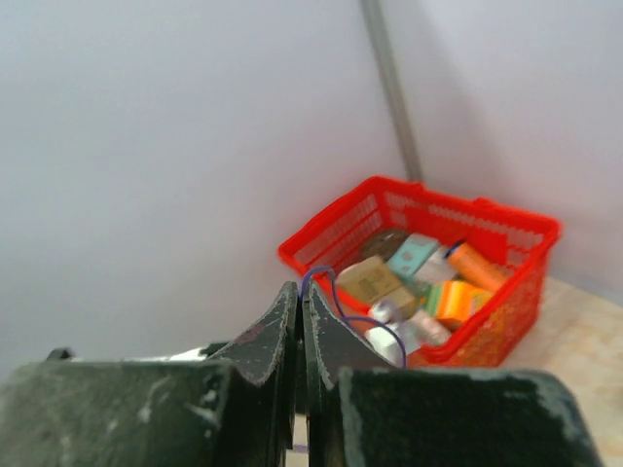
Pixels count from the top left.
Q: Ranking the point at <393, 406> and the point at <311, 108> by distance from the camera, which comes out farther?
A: The point at <311, 108>
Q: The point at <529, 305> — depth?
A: 0.655 m
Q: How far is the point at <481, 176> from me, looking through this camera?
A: 0.836 m
